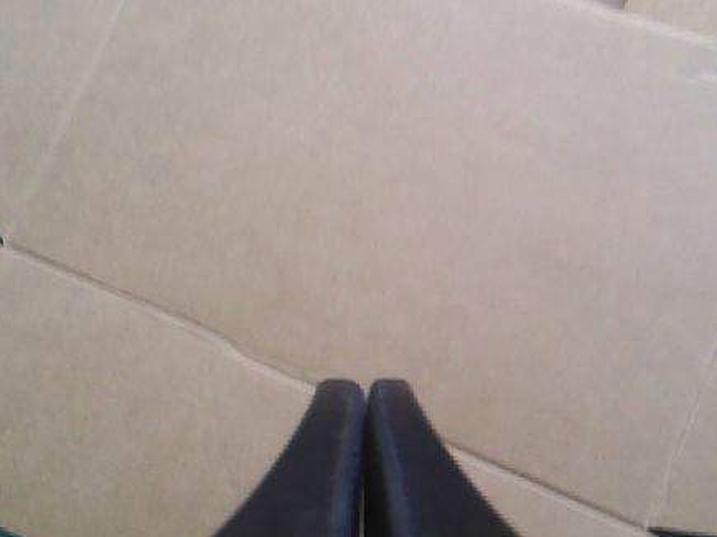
Query: i need the depth for the spot at pixel x=315, y=506
Result: I'd say 8.5 centimeters.
Query: Tell me if the spot at pixel x=266, y=508 is nearer to the camera than 7 centimeters.
Result: No.
Query: Check: the spot at pixel x=335, y=499 nearer than 5 centimeters to camera?
Result: No.
Query: What's the camera depth reading for the spot at pixel x=414, y=424?
Result: Looks like 10.4 centimeters.
